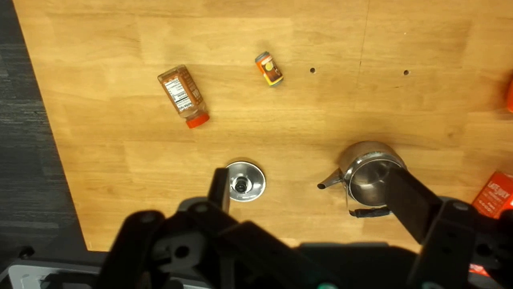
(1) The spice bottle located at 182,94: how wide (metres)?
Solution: 0.052 metres.
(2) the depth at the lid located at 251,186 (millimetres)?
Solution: 604 millimetres.
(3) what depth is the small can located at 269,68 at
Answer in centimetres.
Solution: 49.3 centimetres.
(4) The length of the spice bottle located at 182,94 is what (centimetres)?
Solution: 10.8 centimetres.
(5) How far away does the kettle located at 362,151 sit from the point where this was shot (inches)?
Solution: 20.6 inches.
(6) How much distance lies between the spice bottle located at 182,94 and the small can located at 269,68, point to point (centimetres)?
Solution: 15.5 centimetres.
